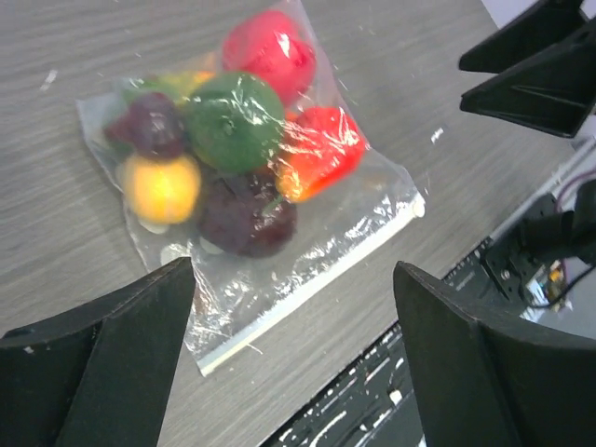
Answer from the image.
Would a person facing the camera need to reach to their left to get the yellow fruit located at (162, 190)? No
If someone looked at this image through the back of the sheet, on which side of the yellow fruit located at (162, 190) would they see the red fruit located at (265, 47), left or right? Left
